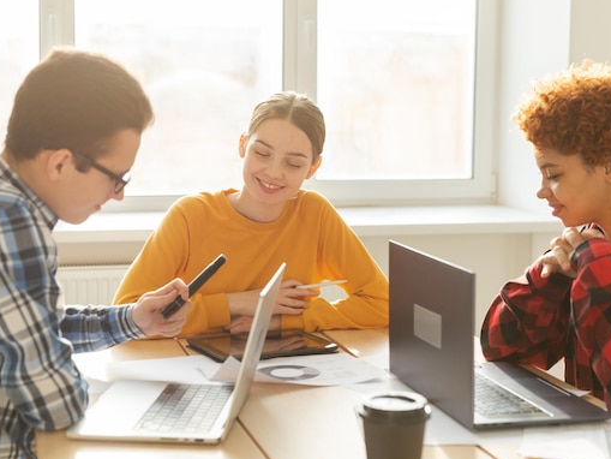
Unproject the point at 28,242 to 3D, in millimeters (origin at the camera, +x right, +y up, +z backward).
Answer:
(-375, -17, -1263)

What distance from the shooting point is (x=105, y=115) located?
54.3 inches

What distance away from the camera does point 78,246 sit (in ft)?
10.00

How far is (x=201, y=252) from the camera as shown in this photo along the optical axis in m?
2.13

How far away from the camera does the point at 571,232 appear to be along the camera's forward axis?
67.6 inches

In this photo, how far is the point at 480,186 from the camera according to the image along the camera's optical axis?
144 inches

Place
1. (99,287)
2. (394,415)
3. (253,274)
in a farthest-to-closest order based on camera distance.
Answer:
1. (99,287)
2. (253,274)
3. (394,415)

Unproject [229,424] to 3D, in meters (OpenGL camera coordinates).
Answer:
(-0.11, -0.28, -1.35)

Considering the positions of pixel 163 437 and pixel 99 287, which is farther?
pixel 99 287

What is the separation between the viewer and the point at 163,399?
1474mm

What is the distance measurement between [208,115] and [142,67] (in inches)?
11.1

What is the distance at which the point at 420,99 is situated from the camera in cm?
357

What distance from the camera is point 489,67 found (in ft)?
11.7

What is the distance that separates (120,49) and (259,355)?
1933 millimetres

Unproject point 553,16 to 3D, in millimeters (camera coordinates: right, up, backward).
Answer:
(864, 741, -3243)

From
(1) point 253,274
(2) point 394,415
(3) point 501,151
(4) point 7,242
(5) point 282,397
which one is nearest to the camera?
(2) point 394,415

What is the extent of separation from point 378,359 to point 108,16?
192cm

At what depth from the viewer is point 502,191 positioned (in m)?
3.63

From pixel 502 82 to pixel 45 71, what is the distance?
2.50 m

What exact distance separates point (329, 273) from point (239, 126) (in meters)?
1.23

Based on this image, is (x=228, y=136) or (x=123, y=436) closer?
(x=123, y=436)

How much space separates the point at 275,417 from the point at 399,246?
1.24ft

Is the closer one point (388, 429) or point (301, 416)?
point (388, 429)
